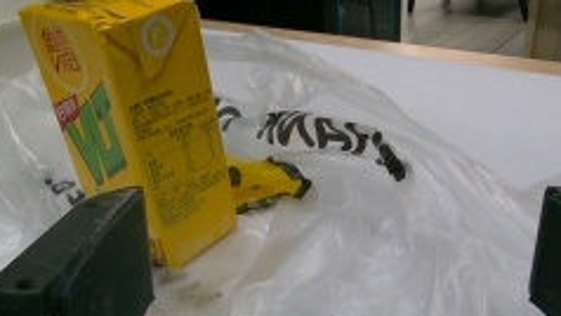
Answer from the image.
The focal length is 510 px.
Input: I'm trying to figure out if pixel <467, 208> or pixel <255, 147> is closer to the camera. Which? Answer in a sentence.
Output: The closer one is pixel <467, 208>.
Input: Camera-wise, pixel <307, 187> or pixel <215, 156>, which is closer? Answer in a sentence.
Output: Pixel <215, 156> is nearer the lens.
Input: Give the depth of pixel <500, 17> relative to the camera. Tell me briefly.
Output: 2916 mm, roughly.
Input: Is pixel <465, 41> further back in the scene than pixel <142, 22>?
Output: yes
